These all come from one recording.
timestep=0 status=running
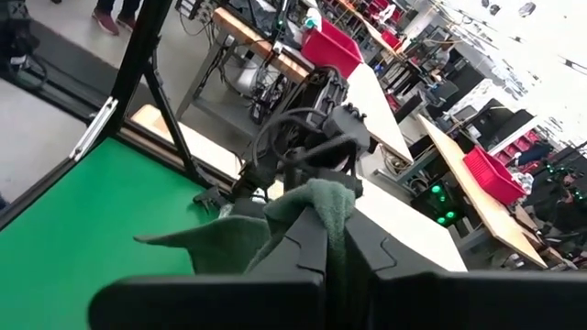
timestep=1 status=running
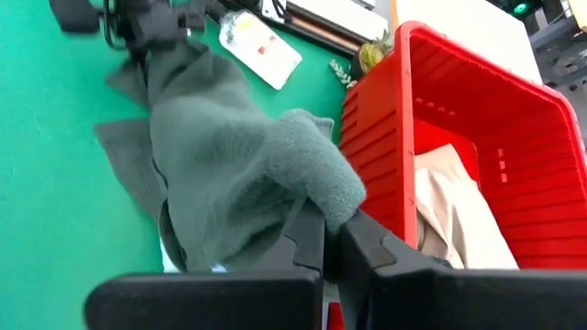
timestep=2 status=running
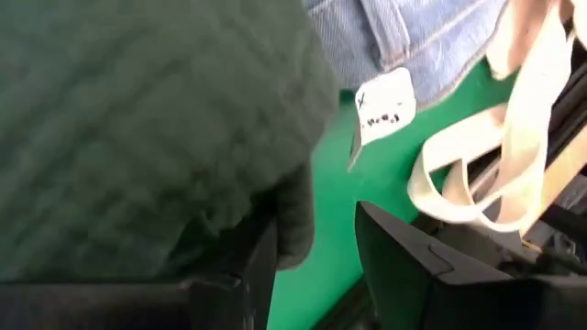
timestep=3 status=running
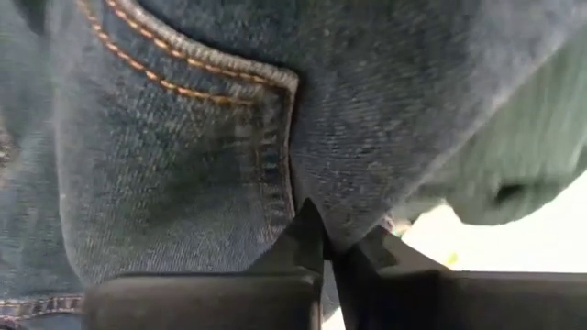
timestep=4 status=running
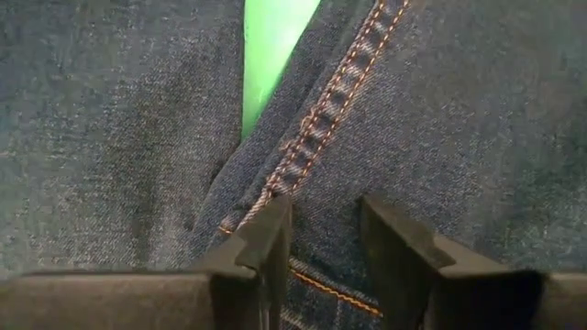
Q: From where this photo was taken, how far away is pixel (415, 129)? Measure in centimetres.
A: 13 cm
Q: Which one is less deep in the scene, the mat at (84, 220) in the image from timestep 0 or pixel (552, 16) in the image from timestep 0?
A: the mat at (84, 220) in the image from timestep 0
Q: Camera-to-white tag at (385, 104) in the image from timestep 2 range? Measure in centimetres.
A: 15 cm
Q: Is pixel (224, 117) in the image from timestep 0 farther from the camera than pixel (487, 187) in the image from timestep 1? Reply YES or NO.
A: YES
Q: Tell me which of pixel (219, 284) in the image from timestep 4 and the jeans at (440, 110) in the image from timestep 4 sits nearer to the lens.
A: pixel (219, 284) in the image from timestep 4
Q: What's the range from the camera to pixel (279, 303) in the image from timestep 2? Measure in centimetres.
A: 20 cm
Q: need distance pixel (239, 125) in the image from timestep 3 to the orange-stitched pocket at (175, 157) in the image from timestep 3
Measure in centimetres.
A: 3 cm
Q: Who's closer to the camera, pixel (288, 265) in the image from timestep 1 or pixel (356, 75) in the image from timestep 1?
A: pixel (288, 265) in the image from timestep 1
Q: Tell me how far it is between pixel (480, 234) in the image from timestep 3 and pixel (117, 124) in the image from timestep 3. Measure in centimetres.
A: 25 cm
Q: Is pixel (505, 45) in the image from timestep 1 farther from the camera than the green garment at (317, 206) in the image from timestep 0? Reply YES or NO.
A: YES
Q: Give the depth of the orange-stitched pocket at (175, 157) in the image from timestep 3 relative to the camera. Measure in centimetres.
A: 11 cm
